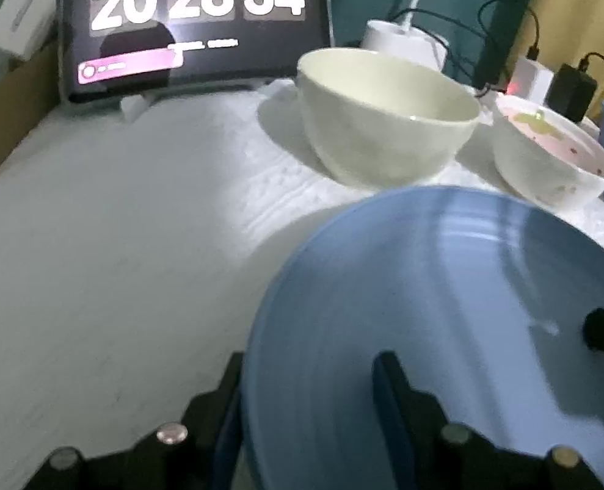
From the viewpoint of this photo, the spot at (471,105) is 21.8 cm away.
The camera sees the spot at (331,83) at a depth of 25.3 cm.
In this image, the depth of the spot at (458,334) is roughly 14.7 cm.
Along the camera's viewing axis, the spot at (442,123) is 17.6 cm out.
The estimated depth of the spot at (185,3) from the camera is 26.3 cm.
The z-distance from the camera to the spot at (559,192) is 22.1 cm.
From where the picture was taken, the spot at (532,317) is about 15.3 cm away.
